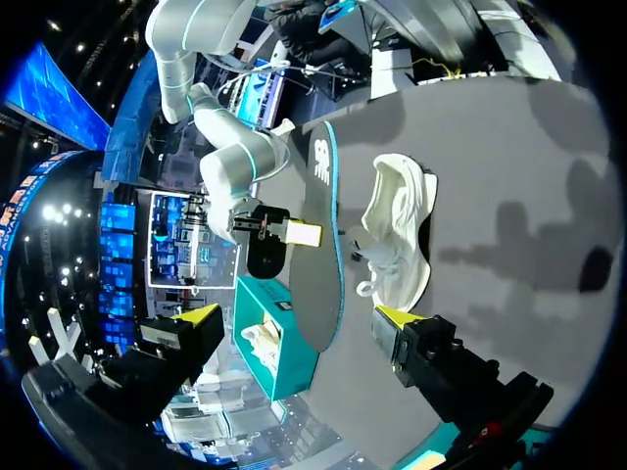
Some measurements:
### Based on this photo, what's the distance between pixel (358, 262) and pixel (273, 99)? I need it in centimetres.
About 249.7 cm.

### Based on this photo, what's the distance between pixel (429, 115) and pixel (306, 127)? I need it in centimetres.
About 48.1 cm.

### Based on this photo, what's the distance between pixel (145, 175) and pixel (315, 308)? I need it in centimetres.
About 269.7 cm.

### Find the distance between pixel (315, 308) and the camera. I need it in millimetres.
Pixel (315, 308) sits about 215 mm away.

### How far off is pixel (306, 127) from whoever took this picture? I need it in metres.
Its depth is about 0.701 m.

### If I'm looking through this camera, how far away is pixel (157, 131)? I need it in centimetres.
Somewhere near 190.2 cm.

